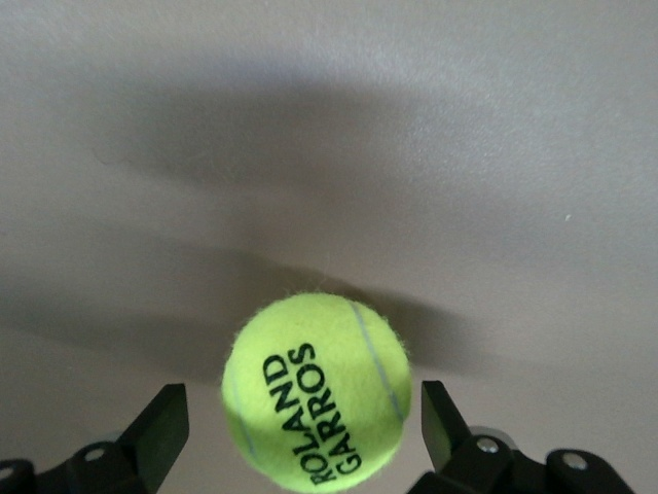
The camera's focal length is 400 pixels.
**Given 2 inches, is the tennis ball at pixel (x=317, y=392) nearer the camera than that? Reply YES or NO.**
NO

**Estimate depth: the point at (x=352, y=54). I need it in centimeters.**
It's about 14 centimeters away.

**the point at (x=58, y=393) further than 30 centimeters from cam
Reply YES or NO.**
NO

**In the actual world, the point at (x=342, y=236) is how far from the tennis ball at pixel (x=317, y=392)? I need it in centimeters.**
Straight line: 6 centimeters.

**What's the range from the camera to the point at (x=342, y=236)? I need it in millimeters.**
Maybe 159 millimeters.

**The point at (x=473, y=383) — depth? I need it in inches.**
Roughly 7 inches.

